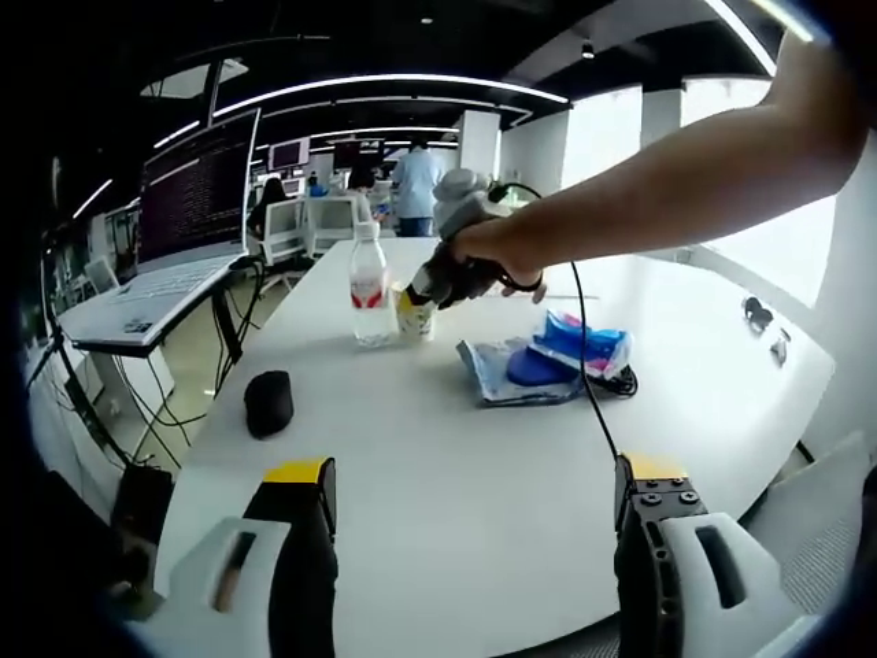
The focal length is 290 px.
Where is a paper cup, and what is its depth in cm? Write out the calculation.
Pixel: (415, 321)
Edges: (396, 315), (436, 308)
Size in the image = sqrt((436 - 396)^2 + (315 - 308)^2) = 41 px
Real size: about 5.7 cm
Distance from the camera = focal length * real size / size in the image = 290 * 5.7 / 41 = 40.3 cm
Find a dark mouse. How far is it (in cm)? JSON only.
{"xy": [269, 396], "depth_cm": 25.7}
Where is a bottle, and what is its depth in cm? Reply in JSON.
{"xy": [370, 273], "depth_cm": 35.6}
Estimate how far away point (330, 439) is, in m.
0.260
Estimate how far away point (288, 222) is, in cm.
208.8
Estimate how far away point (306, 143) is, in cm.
226.6
